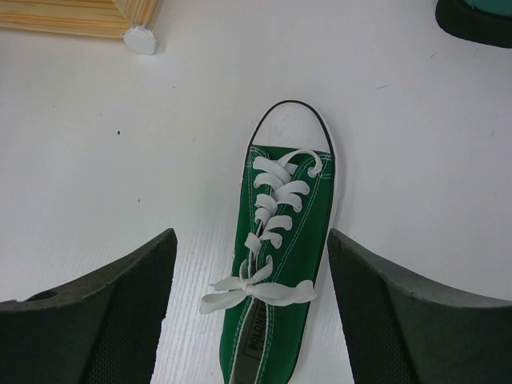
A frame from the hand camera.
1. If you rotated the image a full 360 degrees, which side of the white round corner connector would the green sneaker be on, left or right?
right
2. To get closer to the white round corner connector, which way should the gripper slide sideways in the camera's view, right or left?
left
